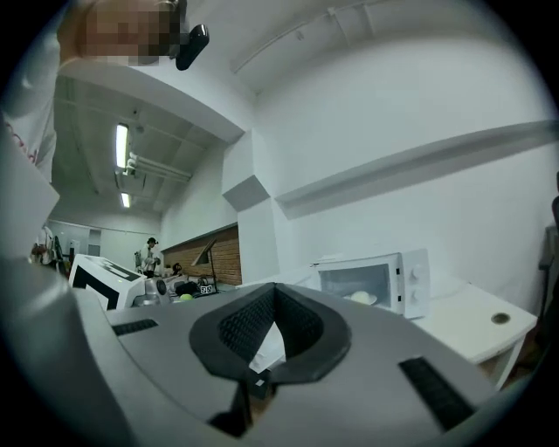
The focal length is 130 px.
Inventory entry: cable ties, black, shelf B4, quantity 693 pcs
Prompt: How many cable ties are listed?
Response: The entry lists 693 pcs of cable ties.

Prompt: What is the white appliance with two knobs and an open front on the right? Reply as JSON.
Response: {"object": "microwave"}

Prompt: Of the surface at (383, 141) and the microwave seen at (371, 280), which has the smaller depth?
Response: microwave seen at (371, 280)

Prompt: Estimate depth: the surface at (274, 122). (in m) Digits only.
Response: 1.109

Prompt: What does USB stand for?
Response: Universal Serial Bus

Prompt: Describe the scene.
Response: This is a wide, fisheye view of a bright indoor workspace with pale walls and a high ceiling. A white appliance sits on a white table to the right, with the dark gripper in the foreground. In the background on the left are people, assorted equipment and a brick section of wall.

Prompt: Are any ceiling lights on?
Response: Yes, they're lit.

